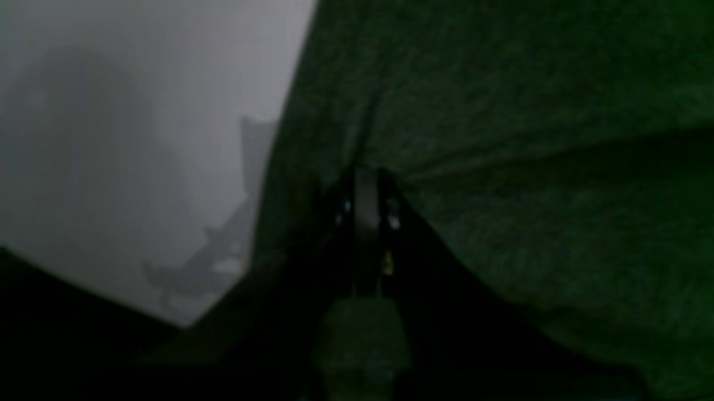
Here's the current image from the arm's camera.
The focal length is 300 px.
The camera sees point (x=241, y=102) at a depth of 12 cm.
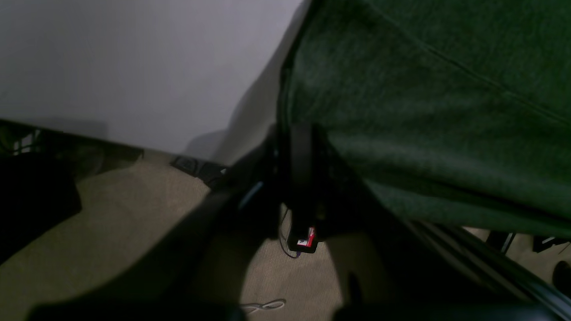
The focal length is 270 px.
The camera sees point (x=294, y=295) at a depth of 114 cm.
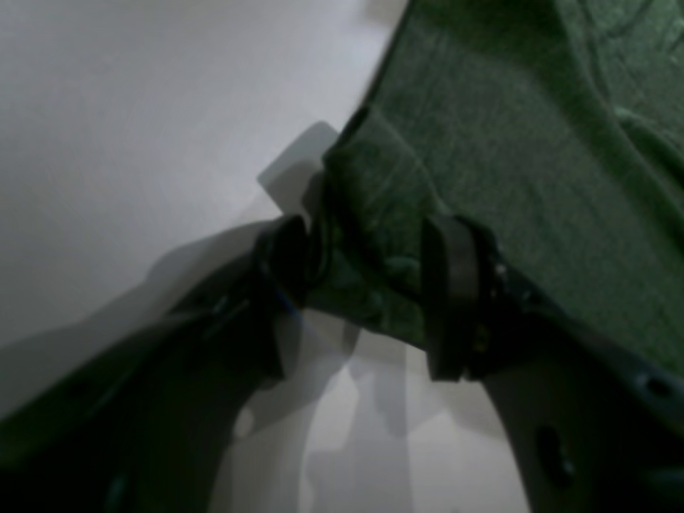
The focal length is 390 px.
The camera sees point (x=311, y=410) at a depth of 13 cm.
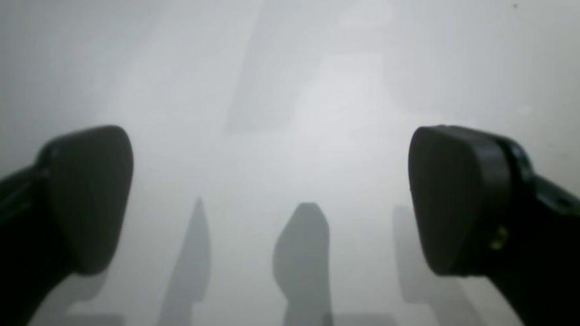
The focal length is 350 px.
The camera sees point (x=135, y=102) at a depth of 17 cm.
